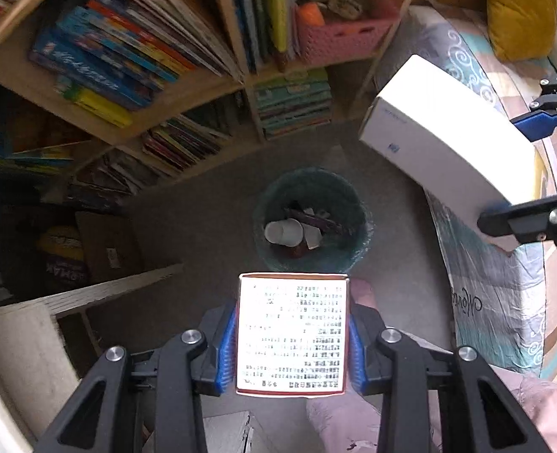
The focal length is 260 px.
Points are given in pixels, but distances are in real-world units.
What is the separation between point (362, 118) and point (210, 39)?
651 millimetres

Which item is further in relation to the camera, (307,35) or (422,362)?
(307,35)

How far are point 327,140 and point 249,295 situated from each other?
0.79m

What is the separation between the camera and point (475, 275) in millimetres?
503

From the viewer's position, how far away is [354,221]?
56.4 centimetres

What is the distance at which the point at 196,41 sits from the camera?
0.28 metres

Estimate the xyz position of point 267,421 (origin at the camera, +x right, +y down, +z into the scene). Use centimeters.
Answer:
(-4.9, 70.5, 75.0)

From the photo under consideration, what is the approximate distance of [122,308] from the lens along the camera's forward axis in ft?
2.55

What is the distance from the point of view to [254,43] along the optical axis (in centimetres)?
34.8

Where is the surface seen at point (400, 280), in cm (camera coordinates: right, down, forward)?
(39.2, 17.4, 76.5)

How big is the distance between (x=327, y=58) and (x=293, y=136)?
15.74 inches

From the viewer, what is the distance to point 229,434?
628mm

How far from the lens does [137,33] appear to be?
27.5cm

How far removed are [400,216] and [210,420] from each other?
0.98 m

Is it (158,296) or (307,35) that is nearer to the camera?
(307,35)

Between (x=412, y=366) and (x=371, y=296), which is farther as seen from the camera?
(x=371, y=296)

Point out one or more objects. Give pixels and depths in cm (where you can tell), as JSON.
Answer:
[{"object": "wooden bookshelf", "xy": [163, 102], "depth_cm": 43.0}, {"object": "patterned quilt", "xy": [502, 293], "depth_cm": 40.7}, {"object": "small red-edged carton", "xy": [292, 335], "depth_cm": 8.5}, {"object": "white box", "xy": [438, 135], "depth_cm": 9.0}, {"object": "yellow pillow", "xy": [519, 8]}, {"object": "dark green trash bin", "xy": [312, 220], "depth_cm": 66.6}]

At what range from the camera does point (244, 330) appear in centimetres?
8.7
